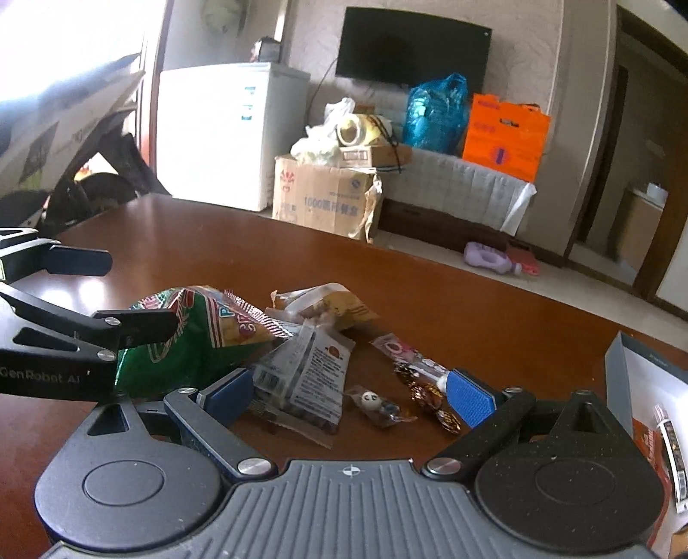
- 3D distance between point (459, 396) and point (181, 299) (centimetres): 17
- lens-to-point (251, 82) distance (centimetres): 136
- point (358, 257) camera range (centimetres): 42
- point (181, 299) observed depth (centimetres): 19
